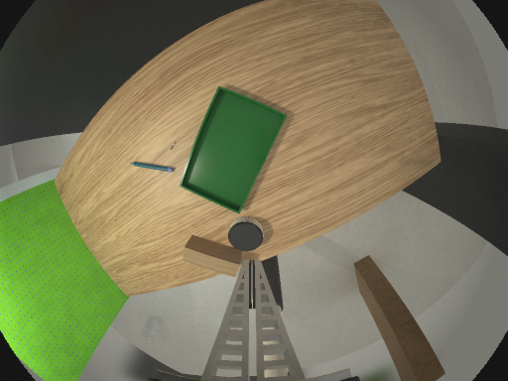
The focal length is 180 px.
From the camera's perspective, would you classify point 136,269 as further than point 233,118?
Yes

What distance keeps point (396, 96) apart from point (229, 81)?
43.9cm

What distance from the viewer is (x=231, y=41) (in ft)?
1.033

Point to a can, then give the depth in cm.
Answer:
(245, 234), 41.6 cm

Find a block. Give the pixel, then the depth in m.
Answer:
[212,256], 0.411 m

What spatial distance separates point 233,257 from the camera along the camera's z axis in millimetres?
432

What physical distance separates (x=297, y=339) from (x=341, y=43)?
305.6cm

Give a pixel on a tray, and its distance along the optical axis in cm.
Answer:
(230, 149), 39.0 cm

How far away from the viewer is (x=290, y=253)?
1.447 metres

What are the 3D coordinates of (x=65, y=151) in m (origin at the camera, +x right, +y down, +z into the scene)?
(-2.203, -0.457, 1.229)

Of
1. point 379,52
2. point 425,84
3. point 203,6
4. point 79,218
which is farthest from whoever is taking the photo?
point 425,84

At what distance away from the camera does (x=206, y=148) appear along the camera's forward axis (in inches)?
15.40

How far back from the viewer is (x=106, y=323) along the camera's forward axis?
412mm

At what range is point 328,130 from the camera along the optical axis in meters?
0.372

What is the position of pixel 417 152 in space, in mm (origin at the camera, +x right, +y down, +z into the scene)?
(481, -112, 368)

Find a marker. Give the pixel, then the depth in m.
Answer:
(153, 166), 0.399 m

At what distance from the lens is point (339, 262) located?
1.474 meters

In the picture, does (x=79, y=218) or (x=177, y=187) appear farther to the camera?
(x=79, y=218)

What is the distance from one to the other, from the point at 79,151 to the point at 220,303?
190.9 centimetres

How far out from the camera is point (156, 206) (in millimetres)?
443

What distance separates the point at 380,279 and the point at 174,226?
5.248ft
